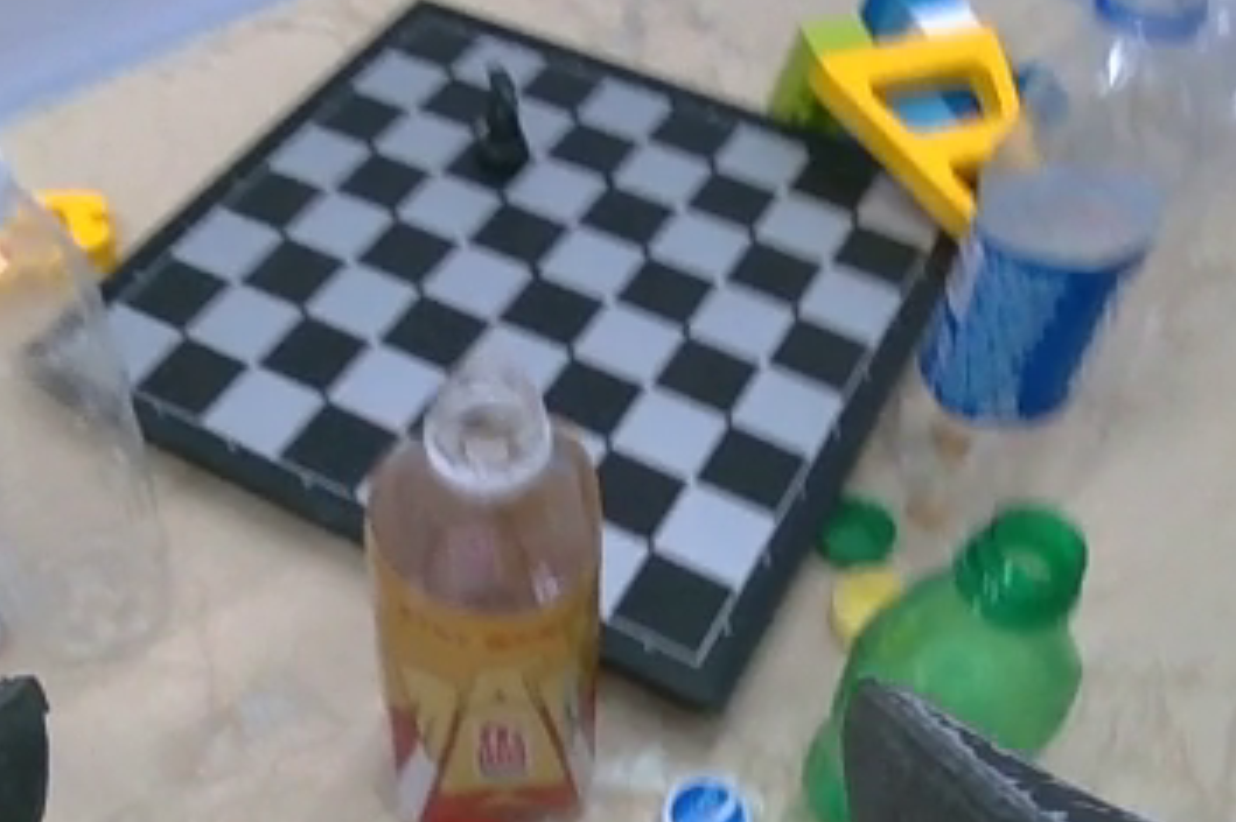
Input: With a close-up lens at one fixed working distance, which of the green cap at (1020,571) or the amber-brown plastic bottle at (481,505) would take less scanning to image completely?
Output: The green cap
Input: To place a cup beside the amber-brown plastic bottle at (481,505) on the side away from the green cap at (1020,571), should it go left or right of the amber-brown plastic bottle at (481,505) in the image?
Output: Left
Input: After flipping this image so left swaps with right, is the green bottle at (971,641) on the right or left?
Output: Left
Input: Sweeping your gaze from the left side of the picture, which of the amber-brown plastic bottle at (481,505) or the green bottle at (971,641) would you notice later?
Output: The green bottle
Input: Would making a life-size cutout of the green cap at (1020,571) as large as the amber-brown plastic bottle at (481,505) really is require scaling it down?
Output: No
